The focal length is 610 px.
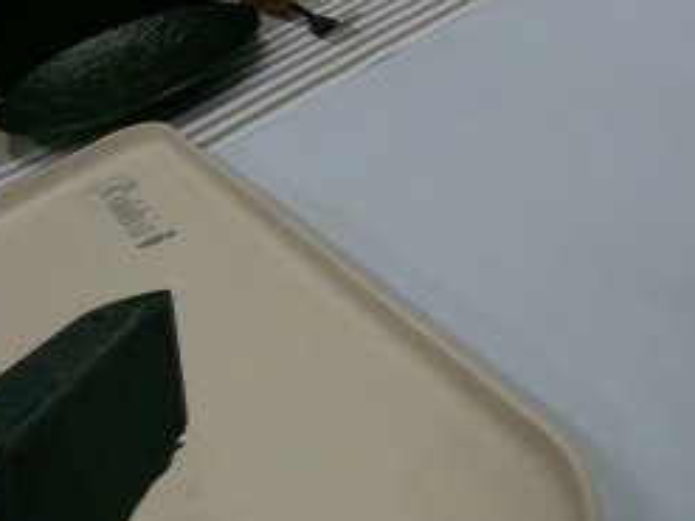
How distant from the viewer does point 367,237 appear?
269 millimetres

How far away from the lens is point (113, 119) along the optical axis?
1.390 ft

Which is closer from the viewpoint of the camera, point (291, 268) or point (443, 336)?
point (443, 336)

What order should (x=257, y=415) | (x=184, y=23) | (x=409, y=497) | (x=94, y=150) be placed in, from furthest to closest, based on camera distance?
(x=184, y=23) → (x=94, y=150) → (x=257, y=415) → (x=409, y=497)

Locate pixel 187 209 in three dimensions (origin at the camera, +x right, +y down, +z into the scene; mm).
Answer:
(-81, -26, 327)

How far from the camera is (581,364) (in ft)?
0.61

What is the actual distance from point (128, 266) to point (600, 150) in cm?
22.8

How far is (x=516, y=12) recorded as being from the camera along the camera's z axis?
1.339ft

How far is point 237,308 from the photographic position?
25.4 cm

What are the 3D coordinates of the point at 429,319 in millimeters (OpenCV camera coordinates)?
(30, 22, 221)

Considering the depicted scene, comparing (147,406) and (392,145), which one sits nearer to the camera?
(147,406)

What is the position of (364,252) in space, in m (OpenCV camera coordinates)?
(0.008, -0.004, 0.261)

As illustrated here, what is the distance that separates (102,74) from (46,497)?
0.52m

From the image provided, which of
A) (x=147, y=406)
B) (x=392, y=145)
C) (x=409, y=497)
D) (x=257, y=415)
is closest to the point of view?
(x=147, y=406)

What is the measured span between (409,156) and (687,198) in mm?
134

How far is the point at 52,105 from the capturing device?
49.0 centimetres

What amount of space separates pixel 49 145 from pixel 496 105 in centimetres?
32.1

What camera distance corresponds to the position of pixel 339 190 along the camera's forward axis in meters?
0.30

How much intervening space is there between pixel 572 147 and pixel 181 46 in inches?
14.02

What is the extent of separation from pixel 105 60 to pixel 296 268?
0.37m

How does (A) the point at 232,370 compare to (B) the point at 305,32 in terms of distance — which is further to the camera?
(B) the point at 305,32

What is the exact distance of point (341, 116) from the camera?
363 mm

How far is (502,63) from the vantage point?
35.7cm
